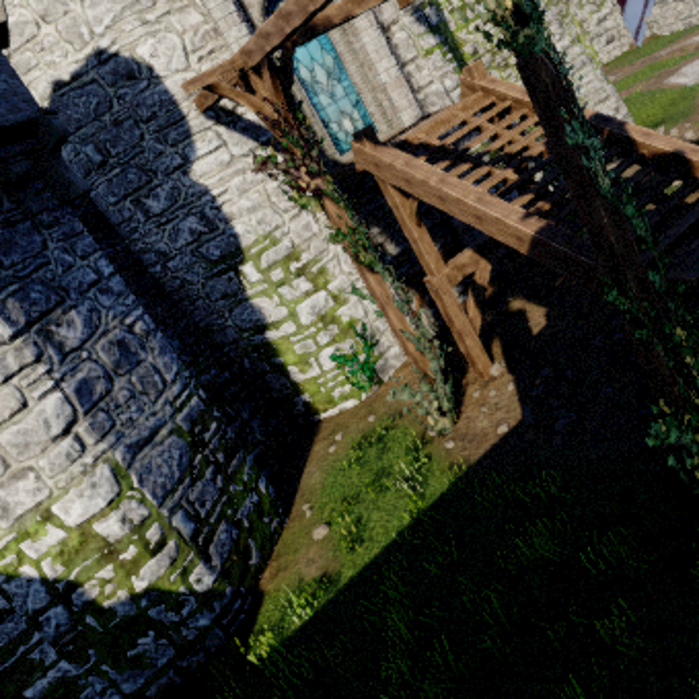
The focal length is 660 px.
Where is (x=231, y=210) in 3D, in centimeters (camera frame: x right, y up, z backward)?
(-254, 310, -1480)

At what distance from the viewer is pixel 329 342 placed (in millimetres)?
15984

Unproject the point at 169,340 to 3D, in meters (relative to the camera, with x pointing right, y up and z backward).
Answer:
(-4.05, 0.24, -15.64)

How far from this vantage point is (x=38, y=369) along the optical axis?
389 inches

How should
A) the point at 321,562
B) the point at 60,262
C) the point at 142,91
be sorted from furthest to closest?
the point at 142,91 > the point at 321,562 > the point at 60,262

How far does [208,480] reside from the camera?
12.0m

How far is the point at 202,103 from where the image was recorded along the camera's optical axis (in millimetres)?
13800

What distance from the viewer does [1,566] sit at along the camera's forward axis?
9.79 meters

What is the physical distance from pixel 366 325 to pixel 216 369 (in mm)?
3735

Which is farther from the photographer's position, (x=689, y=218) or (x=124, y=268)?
(x=124, y=268)

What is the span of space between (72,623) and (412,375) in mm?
8751

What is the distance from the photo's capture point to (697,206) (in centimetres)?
947

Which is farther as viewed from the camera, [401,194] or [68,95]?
[68,95]

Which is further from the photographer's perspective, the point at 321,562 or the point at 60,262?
the point at 321,562

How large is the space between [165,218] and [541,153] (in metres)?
8.47

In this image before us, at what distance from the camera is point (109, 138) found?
1465 cm

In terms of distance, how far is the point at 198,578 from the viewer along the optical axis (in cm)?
1112

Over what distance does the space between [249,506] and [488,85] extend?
9.54 metres

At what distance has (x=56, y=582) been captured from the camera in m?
10.1

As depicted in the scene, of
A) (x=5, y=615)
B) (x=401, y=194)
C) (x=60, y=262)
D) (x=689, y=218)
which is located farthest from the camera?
(x=401, y=194)

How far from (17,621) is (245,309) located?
796 centimetres

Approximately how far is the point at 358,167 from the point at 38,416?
24.5ft

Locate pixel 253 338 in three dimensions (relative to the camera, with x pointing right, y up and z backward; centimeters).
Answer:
(-223, 30, -1624)
